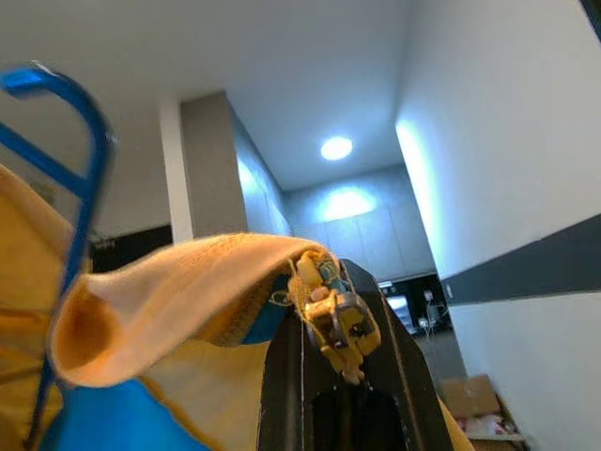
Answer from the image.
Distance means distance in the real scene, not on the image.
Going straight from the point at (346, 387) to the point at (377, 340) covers 1.0cm.
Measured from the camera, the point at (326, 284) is 7.7cm away.
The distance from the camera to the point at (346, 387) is 6.8cm.
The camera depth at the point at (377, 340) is 7.1cm.
